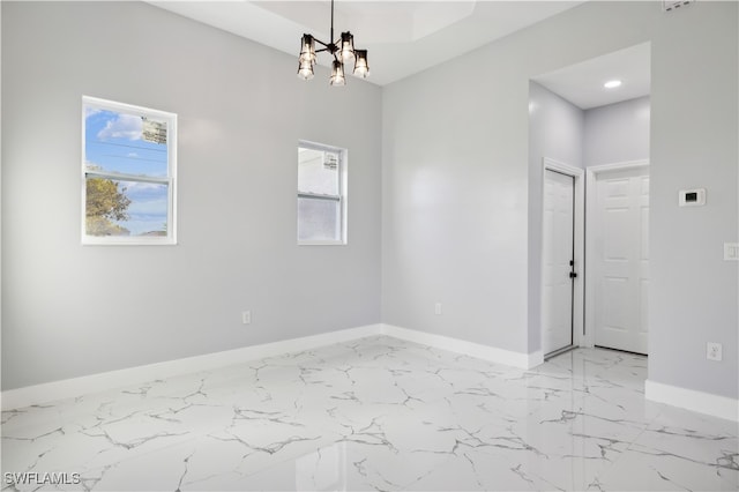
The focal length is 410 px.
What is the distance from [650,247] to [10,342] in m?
4.78

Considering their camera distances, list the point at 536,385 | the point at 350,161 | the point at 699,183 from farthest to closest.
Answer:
the point at 350,161 > the point at 536,385 > the point at 699,183

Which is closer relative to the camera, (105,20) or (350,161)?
(105,20)

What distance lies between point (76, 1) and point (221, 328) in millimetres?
2898

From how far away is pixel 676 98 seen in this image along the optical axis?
3.08 metres

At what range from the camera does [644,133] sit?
4.38m

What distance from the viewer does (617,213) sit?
472cm

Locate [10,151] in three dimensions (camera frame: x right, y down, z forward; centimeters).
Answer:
(-253, -66, 292)

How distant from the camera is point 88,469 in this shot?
2.20m

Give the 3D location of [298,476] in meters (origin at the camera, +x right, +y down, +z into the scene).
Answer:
(-0.37, 1.20, 2.15)

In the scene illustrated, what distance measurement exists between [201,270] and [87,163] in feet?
4.11

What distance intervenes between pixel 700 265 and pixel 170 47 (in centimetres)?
458

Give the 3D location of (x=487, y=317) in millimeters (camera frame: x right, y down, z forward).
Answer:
(1230, 738, 4297)

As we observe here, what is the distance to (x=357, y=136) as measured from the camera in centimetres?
514

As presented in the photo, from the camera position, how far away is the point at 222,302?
398cm

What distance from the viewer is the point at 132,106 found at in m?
3.44

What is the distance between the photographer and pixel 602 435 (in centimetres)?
262

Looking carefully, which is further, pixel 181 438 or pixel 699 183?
pixel 699 183

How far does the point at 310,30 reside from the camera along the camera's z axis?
3.97 metres

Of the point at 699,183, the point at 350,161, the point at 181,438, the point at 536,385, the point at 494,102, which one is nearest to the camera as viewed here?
the point at 181,438

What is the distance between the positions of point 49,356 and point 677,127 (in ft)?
16.3

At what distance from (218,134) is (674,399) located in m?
4.40

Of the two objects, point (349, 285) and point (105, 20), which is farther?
point (349, 285)
